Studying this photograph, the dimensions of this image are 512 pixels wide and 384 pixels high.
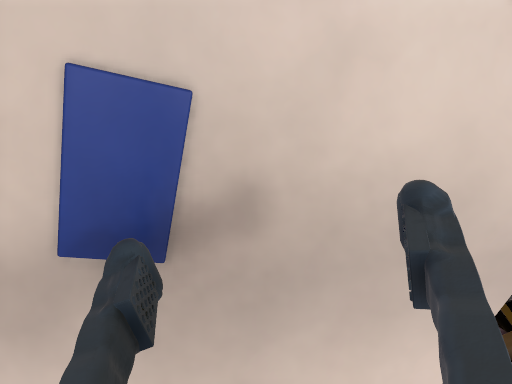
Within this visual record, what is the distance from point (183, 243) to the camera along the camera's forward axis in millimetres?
175

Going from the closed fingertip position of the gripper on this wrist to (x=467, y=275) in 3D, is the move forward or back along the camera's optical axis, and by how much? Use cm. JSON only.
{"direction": "back", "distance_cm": 5.6}

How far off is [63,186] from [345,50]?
148 mm

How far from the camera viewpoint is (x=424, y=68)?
0.171 metres

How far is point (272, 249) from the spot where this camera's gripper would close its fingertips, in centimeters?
5.8

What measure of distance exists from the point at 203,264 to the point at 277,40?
12.3cm

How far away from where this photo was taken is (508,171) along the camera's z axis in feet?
0.696

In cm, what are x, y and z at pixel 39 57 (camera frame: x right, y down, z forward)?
(-8.7, -5.4, 12.9)

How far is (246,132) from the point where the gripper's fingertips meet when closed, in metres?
0.057

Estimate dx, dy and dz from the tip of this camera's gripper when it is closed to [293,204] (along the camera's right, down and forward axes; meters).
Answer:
(0.015, -0.013, 0.048)

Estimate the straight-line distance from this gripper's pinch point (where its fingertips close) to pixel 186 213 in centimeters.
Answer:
5.5

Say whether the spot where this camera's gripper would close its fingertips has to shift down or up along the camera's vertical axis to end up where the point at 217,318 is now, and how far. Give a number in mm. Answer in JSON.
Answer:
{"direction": "down", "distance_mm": 59}

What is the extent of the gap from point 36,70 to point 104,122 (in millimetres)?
31

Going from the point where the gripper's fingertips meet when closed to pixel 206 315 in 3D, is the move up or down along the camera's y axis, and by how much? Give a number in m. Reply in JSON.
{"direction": "down", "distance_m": 0.056}

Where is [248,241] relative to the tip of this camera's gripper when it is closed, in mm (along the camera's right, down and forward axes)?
(-10, 9, 50)

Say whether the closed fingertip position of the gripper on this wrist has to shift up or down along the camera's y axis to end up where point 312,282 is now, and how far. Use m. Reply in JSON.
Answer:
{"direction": "down", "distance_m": 0.039}

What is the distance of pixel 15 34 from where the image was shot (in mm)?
125

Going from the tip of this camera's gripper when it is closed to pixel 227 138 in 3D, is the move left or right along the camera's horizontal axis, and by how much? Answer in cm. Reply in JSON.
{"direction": "left", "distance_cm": 2.0}

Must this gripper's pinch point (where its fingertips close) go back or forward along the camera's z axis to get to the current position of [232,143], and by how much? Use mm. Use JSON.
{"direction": "forward", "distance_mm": 27}

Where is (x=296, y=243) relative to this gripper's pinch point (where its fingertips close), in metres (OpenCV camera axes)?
(0.018, 0.011, 0.059)
